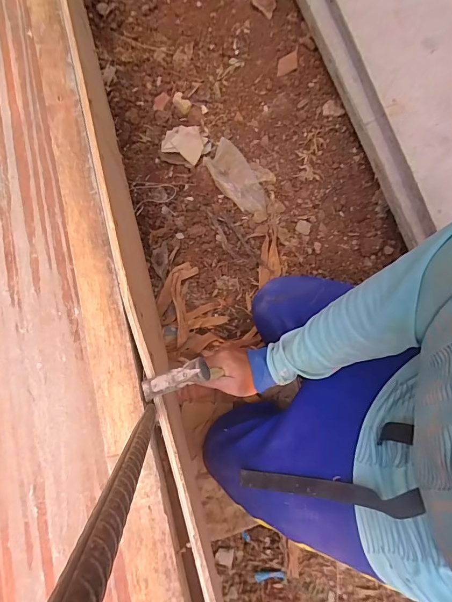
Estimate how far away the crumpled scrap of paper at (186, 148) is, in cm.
87.4
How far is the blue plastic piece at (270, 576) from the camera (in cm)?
65.5
